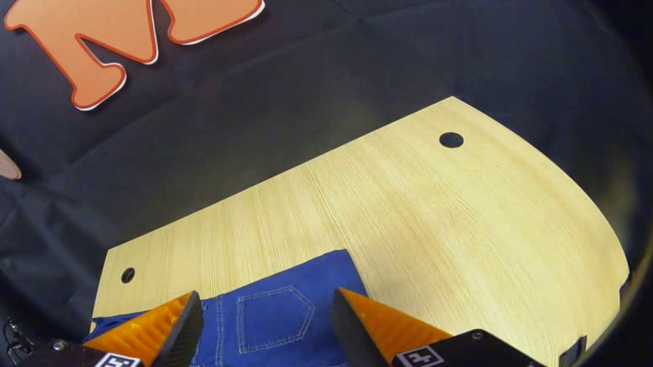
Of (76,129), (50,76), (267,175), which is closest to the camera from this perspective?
(50,76)

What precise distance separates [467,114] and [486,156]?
17.5 cm

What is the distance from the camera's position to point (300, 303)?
1.137 ft

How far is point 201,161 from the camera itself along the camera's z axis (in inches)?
18.95

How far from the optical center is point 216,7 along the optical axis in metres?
0.278

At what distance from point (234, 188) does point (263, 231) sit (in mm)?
149

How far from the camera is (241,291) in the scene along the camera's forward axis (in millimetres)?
379

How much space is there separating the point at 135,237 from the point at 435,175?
0.733 meters

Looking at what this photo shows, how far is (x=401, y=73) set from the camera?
1.664 feet

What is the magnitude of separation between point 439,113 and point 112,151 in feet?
2.413

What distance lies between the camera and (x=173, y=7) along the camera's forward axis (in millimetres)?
247

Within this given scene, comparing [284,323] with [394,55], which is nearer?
[284,323]

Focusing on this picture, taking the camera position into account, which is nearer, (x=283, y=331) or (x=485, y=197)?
(x=283, y=331)

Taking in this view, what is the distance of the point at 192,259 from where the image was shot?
0.483 meters

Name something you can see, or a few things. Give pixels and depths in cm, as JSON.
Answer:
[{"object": "table", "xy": [431, 226], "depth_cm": 40.4}, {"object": "jeans", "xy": [272, 323], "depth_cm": 32.7}]

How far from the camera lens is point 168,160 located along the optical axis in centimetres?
44.6

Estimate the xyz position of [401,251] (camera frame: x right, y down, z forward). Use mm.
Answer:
(118, 113, 388)

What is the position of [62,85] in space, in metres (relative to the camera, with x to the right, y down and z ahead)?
(-0.394, -0.183, 0.236)
